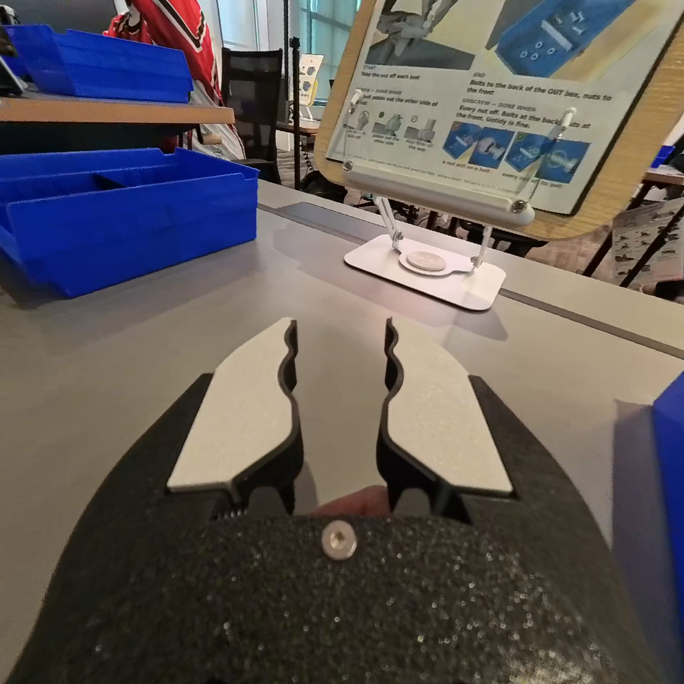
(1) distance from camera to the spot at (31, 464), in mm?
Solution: The depth is 183 millimeters.
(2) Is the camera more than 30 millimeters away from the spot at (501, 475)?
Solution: yes
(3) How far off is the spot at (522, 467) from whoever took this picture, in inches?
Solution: Its depth is about 2.6 inches.
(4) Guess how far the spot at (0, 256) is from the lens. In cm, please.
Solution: The spot at (0, 256) sits about 37.1 centimeters away.
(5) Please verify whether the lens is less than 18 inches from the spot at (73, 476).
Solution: yes
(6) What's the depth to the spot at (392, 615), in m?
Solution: Roughly 0.041 meters.
